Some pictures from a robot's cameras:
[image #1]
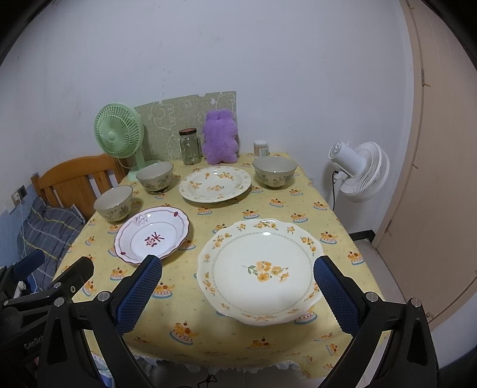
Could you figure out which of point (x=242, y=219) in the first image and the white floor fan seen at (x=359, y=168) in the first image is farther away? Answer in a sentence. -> As for point (x=242, y=219) in the first image and the white floor fan seen at (x=359, y=168) in the first image, the farther away is the white floor fan seen at (x=359, y=168) in the first image.
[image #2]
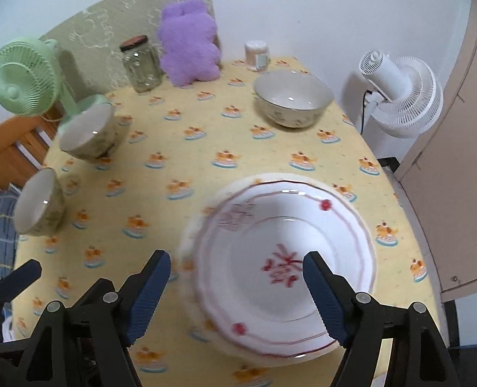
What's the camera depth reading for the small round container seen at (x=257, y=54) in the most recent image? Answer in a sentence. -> The small round container seen at (x=257, y=54) in the most recent image sits 42.9 cm from the camera.
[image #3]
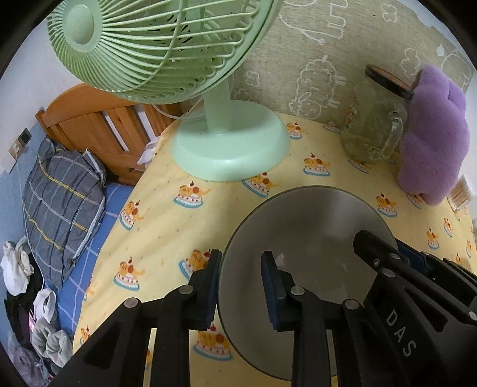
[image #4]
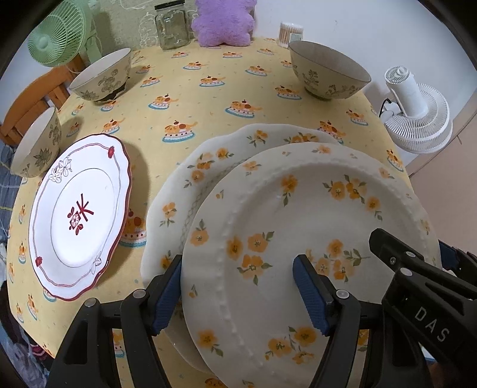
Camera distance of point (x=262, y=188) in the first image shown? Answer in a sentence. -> Point (x=262, y=188) in the first image shown is at a depth of 52.9 cm.
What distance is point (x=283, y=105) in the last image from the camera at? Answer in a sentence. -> Point (x=283, y=105) in the last image appears at a camera distance of 20.9 cm.
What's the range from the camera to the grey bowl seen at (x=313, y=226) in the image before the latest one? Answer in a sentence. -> Judging by eye, the grey bowl seen at (x=313, y=226) in the image before the latest one is 12.6 cm from the camera.
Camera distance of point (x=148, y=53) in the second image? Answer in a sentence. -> Along the camera's viewing axis, point (x=148, y=53) in the second image is 38.8 cm out.
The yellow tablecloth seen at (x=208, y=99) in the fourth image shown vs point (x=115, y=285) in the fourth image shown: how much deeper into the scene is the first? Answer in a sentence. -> The camera's distance to the yellow tablecloth seen at (x=208, y=99) in the fourth image shown is greater than its distance to point (x=115, y=285) in the fourth image shown by 8.4 cm.
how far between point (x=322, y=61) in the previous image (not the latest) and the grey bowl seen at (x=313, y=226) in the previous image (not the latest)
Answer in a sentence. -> In the real scene, point (x=322, y=61) in the previous image (not the latest) and the grey bowl seen at (x=313, y=226) in the previous image (not the latest) are separated by 25.0 cm, point to point.
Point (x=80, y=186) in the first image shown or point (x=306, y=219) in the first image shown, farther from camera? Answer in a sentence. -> Of the pair point (x=80, y=186) in the first image shown and point (x=306, y=219) in the first image shown, the one farther out is point (x=80, y=186) in the first image shown.
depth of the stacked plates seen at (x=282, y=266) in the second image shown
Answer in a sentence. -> The image puts the stacked plates seen at (x=282, y=266) in the second image shown at a depth of 20.8 cm.
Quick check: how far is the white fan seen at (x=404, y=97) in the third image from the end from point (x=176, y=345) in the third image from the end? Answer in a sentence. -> Going straight from the white fan seen at (x=404, y=97) in the third image from the end to point (x=176, y=345) in the third image from the end covers 74.9 cm.
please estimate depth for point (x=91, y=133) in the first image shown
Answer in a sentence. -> The range from the camera to point (x=91, y=133) in the first image shown is 66.1 cm.
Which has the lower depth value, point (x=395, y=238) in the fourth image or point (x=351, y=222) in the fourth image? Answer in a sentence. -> In the depth comparison of point (x=395, y=238) in the fourth image and point (x=351, y=222) in the fourth image, the closer one is point (x=395, y=238) in the fourth image.
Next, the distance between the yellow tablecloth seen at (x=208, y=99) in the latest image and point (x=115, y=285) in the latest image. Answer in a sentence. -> Taking depth into account, the yellow tablecloth seen at (x=208, y=99) in the latest image and point (x=115, y=285) in the latest image are 24.1 cm apart.
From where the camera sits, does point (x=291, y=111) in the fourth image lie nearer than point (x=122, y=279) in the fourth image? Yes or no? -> no
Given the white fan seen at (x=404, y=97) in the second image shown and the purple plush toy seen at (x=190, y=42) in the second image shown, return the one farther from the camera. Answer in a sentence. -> Of the two, the white fan seen at (x=404, y=97) in the second image shown and the purple plush toy seen at (x=190, y=42) in the second image shown, the farther is the white fan.
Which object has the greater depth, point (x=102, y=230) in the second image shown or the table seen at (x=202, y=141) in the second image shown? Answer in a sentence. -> Of point (x=102, y=230) in the second image shown and the table seen at (x=202, y=141) in the second image shown, the more distant from the viewpoint is the table seen at (x=202, y=141) in the second image shown.
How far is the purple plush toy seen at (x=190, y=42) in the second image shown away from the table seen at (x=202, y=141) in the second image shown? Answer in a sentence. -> From the purple plush toy seen at (x=190, y=42) in the second image shown to the table seen at (x=202, y=141) in the second image shown it is 24.5 cm.
